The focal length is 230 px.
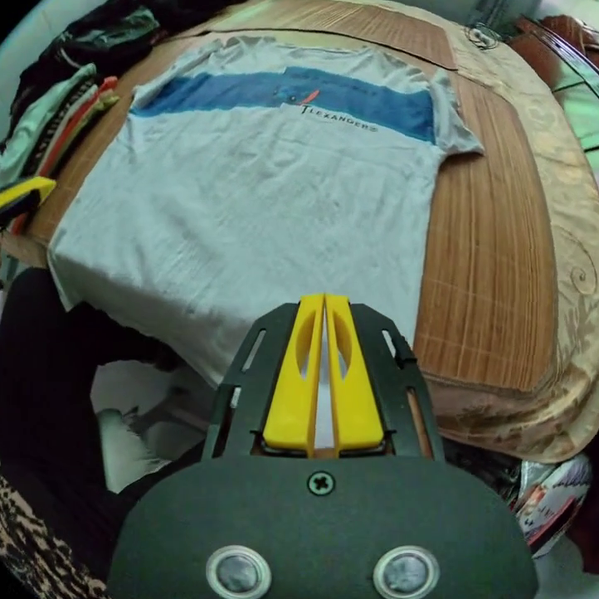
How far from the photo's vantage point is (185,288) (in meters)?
0.243

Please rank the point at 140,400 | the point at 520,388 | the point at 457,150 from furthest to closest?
the point at 140,400
the point at 457,150
the point at 520,388

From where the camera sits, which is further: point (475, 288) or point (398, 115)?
point (398, 115)

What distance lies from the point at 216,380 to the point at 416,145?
433mm

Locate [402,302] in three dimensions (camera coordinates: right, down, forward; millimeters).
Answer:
(110, 2, 231)

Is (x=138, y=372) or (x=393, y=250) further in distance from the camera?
(x=138, y=372)

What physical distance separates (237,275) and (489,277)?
1.026 ft

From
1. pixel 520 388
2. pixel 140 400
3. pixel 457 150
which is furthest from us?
pixel 140 400

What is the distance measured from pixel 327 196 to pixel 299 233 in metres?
0.061

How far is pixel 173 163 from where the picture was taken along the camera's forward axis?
0.283m

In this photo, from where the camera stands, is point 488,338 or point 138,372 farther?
point 138,372

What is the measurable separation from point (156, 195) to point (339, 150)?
25.8 centimetres

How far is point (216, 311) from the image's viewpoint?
0.776 ft

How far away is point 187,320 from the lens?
0.246 meters

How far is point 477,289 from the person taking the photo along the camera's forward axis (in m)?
0.235

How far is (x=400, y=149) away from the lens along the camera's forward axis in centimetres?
27.7

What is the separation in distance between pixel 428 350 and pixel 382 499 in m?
0.225

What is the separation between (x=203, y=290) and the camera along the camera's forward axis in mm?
241

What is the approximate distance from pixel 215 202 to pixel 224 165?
0.062 metres

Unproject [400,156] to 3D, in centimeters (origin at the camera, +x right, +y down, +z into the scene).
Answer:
(13.8, -20.7, 27.5)

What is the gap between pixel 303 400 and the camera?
2.72 inches

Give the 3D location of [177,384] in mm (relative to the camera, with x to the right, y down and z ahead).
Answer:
(-406, 269, 674)

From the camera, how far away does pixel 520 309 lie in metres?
0.222
